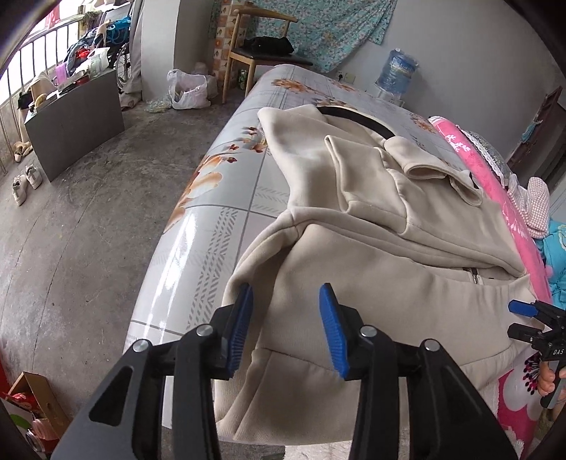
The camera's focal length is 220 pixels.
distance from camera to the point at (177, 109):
1097 millimeters
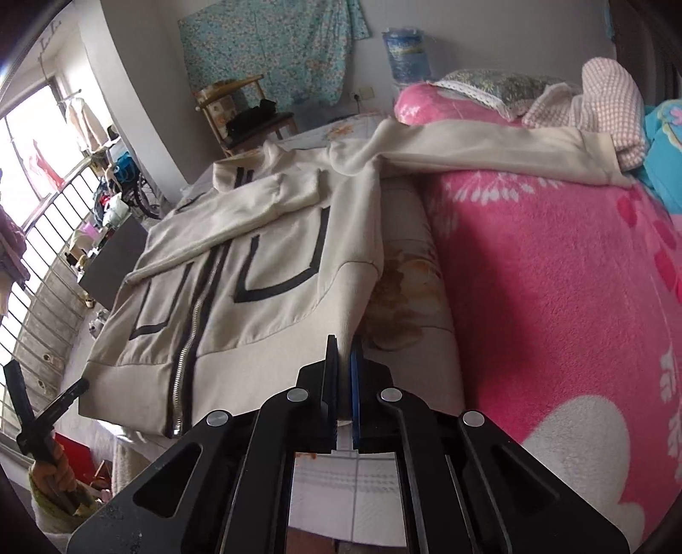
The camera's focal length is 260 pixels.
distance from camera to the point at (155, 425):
172 millimeters
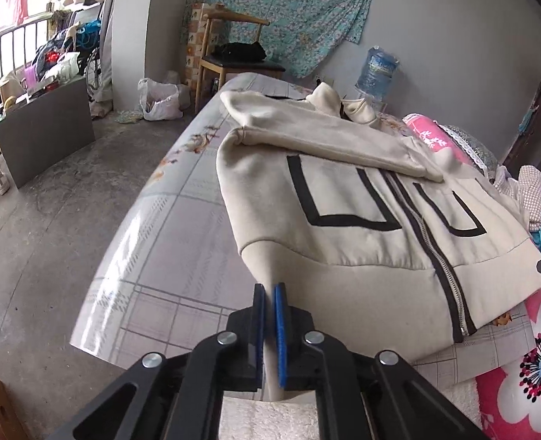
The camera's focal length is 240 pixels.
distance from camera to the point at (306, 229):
208 millimeters
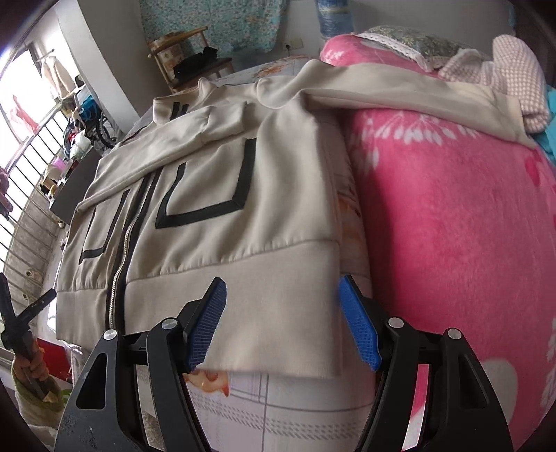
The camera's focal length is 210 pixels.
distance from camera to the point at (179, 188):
209 millimeters
